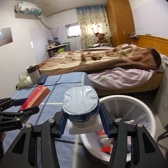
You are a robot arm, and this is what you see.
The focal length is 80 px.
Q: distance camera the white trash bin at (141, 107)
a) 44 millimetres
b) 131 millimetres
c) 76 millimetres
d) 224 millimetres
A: d
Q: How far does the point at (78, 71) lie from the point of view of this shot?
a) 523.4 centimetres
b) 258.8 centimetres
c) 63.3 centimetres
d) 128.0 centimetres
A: c
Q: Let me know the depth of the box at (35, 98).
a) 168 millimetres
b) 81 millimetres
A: a
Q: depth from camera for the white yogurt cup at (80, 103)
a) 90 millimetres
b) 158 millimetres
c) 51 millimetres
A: a
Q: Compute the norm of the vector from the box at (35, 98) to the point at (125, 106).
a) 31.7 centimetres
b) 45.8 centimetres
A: a
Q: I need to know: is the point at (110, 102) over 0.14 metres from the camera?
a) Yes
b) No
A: a
